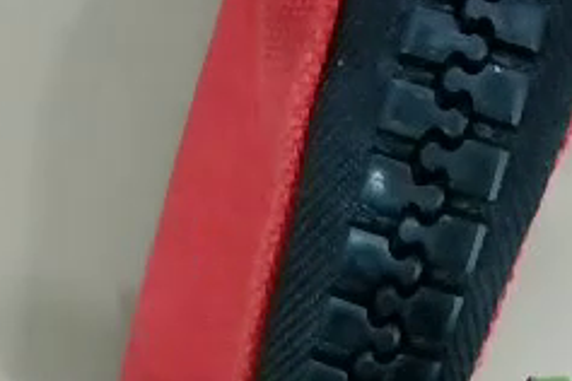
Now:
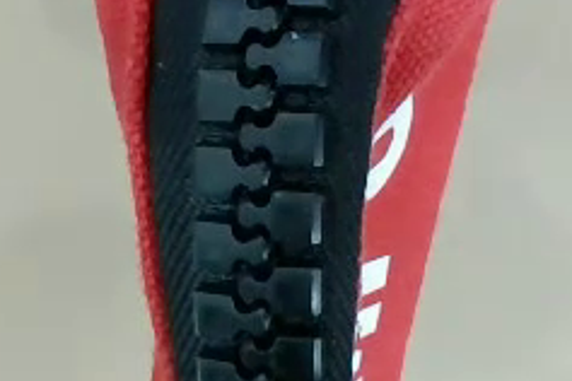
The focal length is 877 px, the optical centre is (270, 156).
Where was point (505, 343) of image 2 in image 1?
out of view
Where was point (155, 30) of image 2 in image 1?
on the gripper
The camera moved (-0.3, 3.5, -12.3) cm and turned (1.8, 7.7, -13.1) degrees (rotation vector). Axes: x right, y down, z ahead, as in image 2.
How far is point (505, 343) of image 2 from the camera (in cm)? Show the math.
Same point in image 1: out of view, so can't triangulate
Depth by eye ≈ 35.3 cm
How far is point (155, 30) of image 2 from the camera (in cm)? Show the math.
Same point in image 1: it moves with the camera, so can't triangulate
Depth by eye ≈ 8.8 cm
